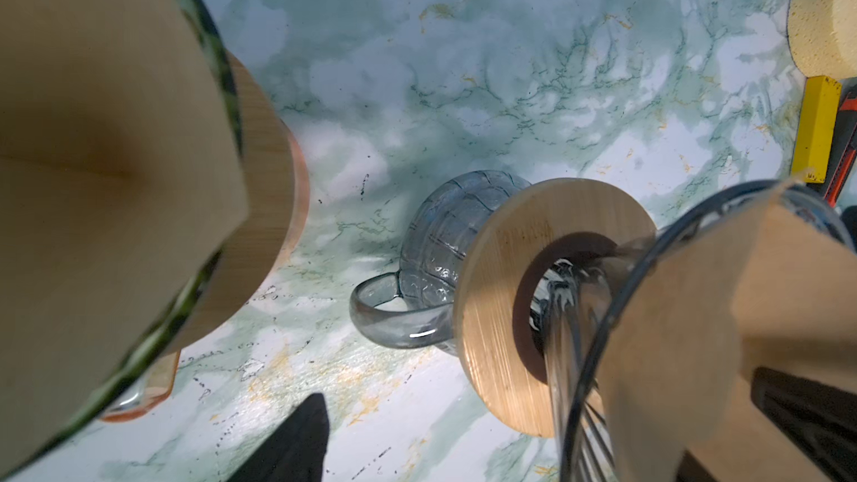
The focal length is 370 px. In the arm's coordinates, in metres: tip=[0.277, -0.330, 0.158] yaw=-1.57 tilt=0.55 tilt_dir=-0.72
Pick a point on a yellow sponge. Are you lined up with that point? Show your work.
Yellow sponge: pixel (846, 3)
Spot straight below the gripper: (406, 322)
Gap right in the picture ≈ 0.390 m
Gap up in the picture ≈ 0.190 m
Picture right, in the arm's axes = (cos(yaw), sin(yaw)) = (cos(-1.57), sin(-1.57)) = (0.001, -1.000)
Picture up, in the arm's axes = (-sin(yaw), cos(yaw)) = (1.000, 0.001)
Move = gap right · picture right + gap up · picture up = 0.390 · (0.001, -1.000) + 0.190 · (1.000, 0.001) = (0.190, -0.390) m
New position = tip + move = (0.277, -0.330) + (0.190, -0.390) = (0.467, -0.720) m
Distance to move = √(0.190² + (-0.390)²) = 0.434 m
Lined up (within 0.02 m)? 0.434 ≥ 0.02, so no
